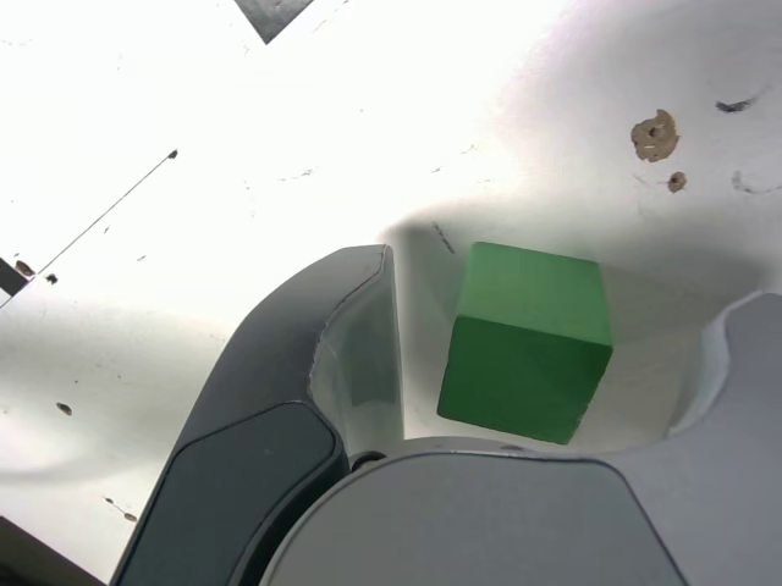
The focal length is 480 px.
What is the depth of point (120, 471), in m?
0.307
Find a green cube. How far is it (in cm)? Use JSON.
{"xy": [530, 350], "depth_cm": 11.9}
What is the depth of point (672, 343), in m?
0.156
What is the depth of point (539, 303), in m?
0.126
